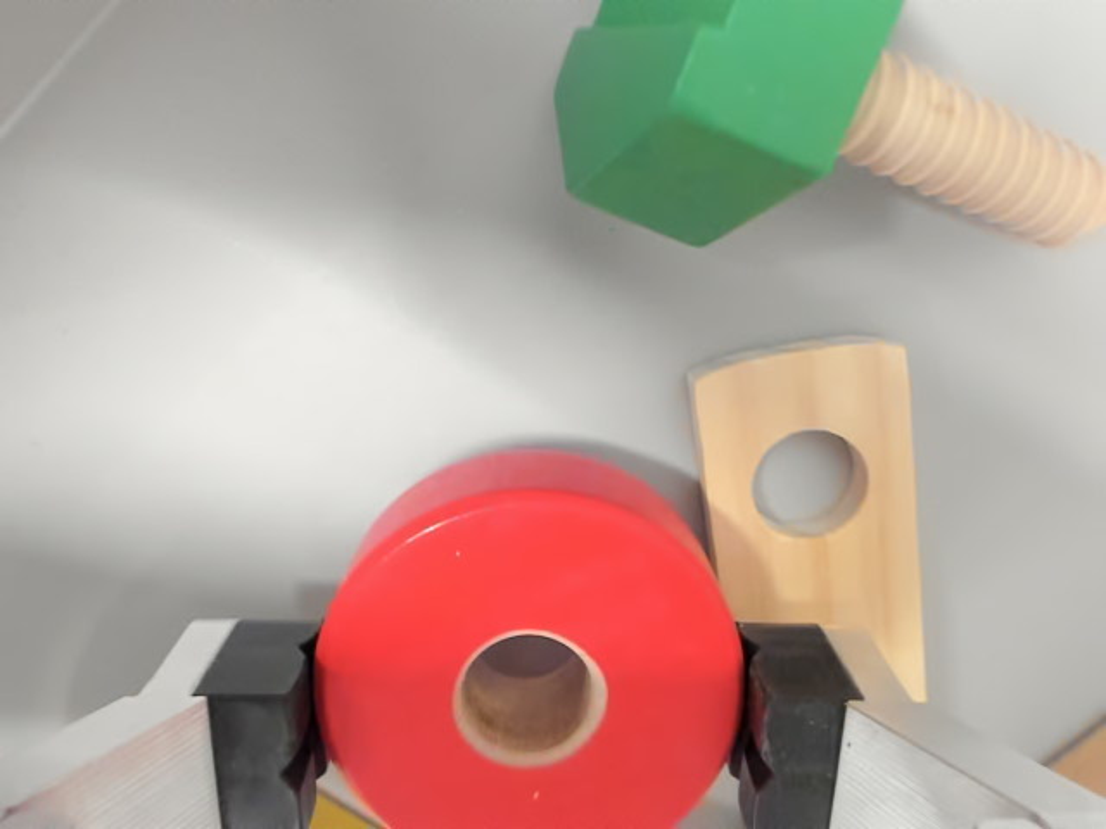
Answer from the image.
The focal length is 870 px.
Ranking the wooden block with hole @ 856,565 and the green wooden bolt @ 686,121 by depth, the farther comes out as the wooden block with hole.
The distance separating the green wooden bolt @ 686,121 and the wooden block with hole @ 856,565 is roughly 6.6cm.
